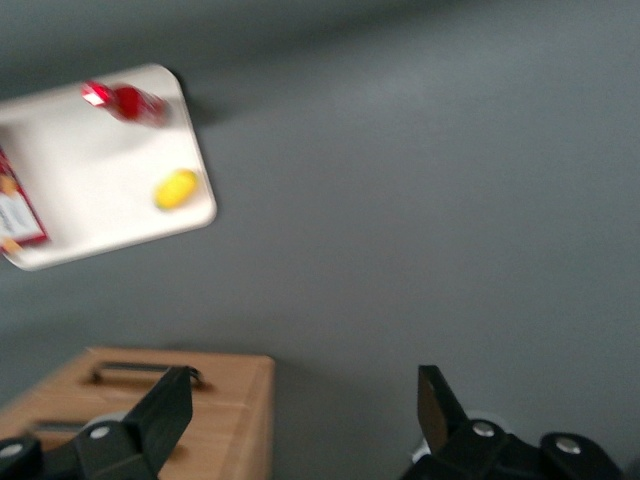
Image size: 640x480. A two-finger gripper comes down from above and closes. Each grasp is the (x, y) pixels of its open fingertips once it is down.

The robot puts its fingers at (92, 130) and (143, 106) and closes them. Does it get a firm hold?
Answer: No

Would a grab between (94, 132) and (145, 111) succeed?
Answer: No

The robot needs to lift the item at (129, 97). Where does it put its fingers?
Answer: [[100, 71], [122, 126]]

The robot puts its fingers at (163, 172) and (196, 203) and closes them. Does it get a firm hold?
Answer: Yes

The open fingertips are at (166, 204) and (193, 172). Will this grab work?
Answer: No

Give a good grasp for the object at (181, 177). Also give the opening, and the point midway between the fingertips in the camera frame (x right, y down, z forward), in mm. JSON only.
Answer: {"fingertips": [[164, 175], [191, 203]], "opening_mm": 62, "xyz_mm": [-245, -85, 643]}

